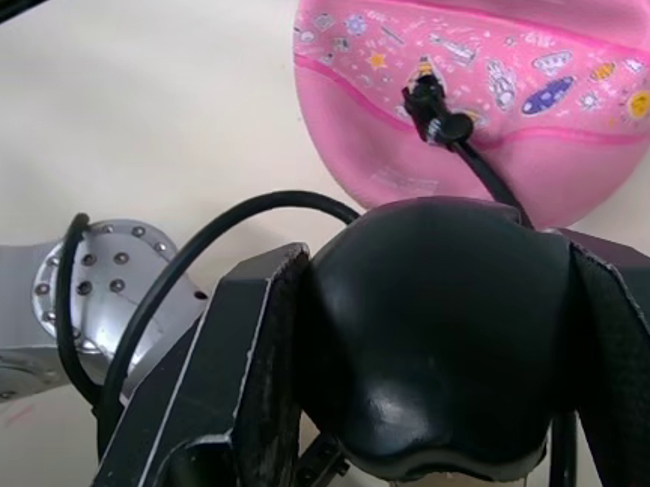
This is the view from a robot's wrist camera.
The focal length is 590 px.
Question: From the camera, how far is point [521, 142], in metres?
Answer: Its depth is about 0.238 m.

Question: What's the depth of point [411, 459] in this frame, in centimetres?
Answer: 7.0 cm, roughly.

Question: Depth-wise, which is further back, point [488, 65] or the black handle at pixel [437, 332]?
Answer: Point [488, 65].

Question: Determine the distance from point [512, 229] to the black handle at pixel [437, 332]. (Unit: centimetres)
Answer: Roughly 2.4 cm in a straight line.

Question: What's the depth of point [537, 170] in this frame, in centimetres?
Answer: It's roughly 23.3 cm from the lens.

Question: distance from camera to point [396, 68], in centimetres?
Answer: About 27.8 cm.

